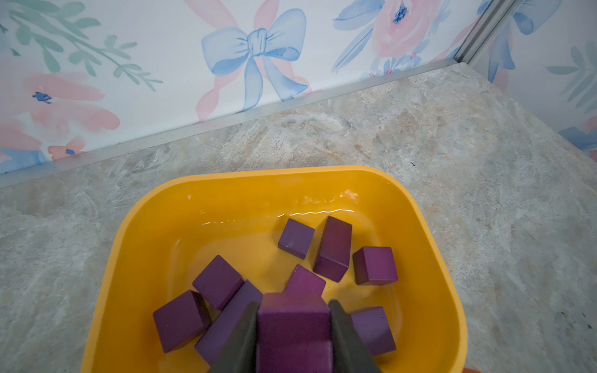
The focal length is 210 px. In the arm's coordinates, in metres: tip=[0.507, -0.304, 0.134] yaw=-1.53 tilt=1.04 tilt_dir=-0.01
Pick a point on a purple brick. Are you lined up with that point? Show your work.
Purple brick: at (294, 320)
Going straight down, the gripper lands at: (294, 307)
Error right in the image ≈ -0.002 m
Error up in the image ≈ -0.006 m
Image right, in the arm's axes = (cos(yaw), sin(yaw)) = (cos(-1.53), sin(-1.53)) = (0.041, -0.999)
Image up, in the arm's axes = (-sin(yaw), cos(yaw)) = (0.999, 0.041)
Move = error right · image right + error up · image up = -0.002 · (0.041, -0.999) + (-0.006) · (0.999, 0.041) = (-0.006, 0.002) m
Goal = tip + move = (0.507, -0.304) + (-0.006, 0.002) = (0.501, -0.302) m
Distance to move = √((-0.006)² + 0.002²) = 0.006 m
Lined up (within 0.02 m)? 0.006 < 0.02, so yes
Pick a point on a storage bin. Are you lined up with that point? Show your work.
Storage bin: at (136, 245)
Going straight down, the gripper lands at: (294, 307)
Error right in the image ≈ -0.117 m
Error up in the image ≈ 0.043 m
Image right, in the arm's axes = (cos(yaw), sin(yaw)) = (cos(-1.53), sin(-1.53)) = (0.041, -0.999)
Image up, in the arm's axes = (-sin(yaw), cos(yaw)) = (0.999, 0.041)
Move = error right · image right + error up · image up = -0.117 · (0.041, -0.999) + 0.043 · (0.999, 0.041) = (0.038, 0.119) m
Goal = tip + move = (0.507, -0.304) + (0.038, 0.119) = (0.545, -0.185) m
Distance to move = √(0.038² + 0.119²) = 0.125 m
Lined up (within 0.02 m)? 0.125 ≥ 0.02, so no
